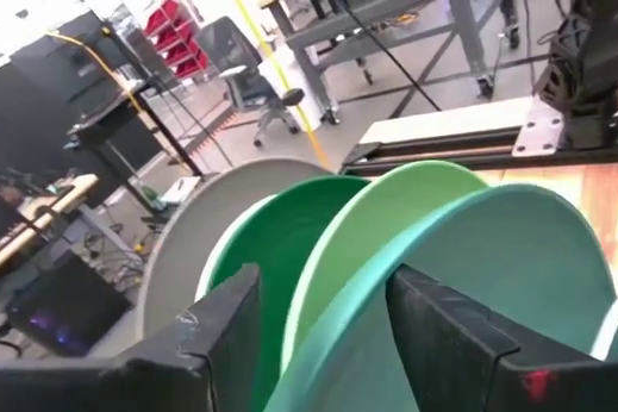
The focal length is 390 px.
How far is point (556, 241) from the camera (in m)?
0.165
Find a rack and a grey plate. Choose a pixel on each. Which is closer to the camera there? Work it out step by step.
Rack: pixel (172, 29), depth ≈ 404.0 cm
Grey plate: pixel (258, 179), depth ≈ 32.4 cm
Comparison: 32.4 < 404.0
Closer: grey plate
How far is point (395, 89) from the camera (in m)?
2.886
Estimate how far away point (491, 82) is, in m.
2.271
